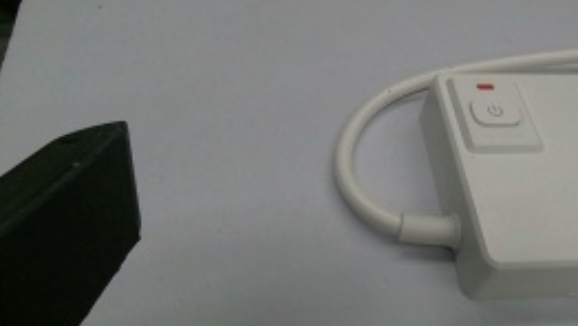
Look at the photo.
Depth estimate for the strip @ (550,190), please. 15.8cm
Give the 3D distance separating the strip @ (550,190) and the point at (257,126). 11.9cm
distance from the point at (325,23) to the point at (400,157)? 9.5cm
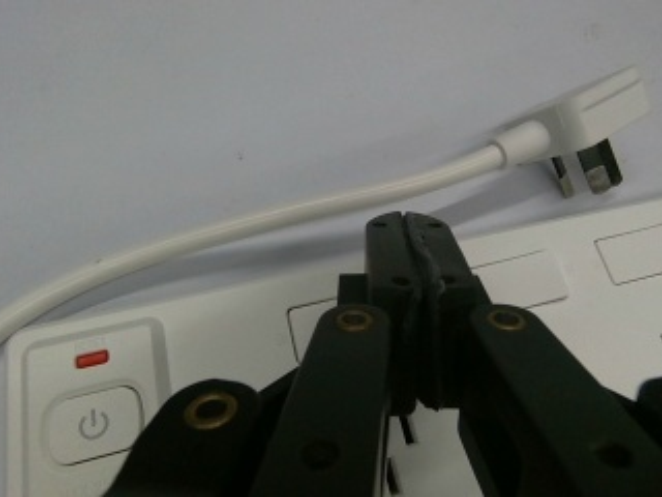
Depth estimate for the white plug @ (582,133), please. 12.8cm
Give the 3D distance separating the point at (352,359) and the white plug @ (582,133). 10.8cm
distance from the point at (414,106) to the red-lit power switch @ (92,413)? 13.7cm
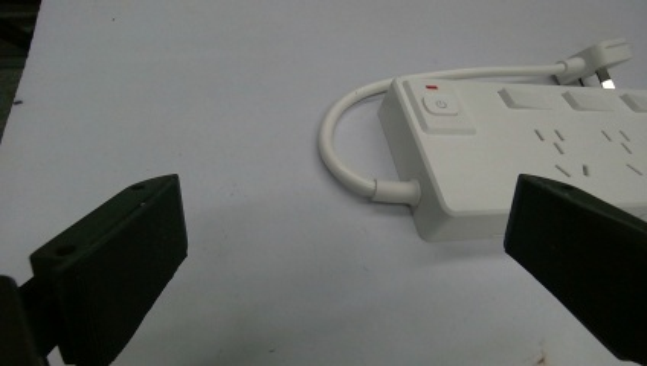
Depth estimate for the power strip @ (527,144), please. 16.7cm
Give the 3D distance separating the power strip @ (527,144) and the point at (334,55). 13.1cm
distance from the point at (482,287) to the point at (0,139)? 23.2cm
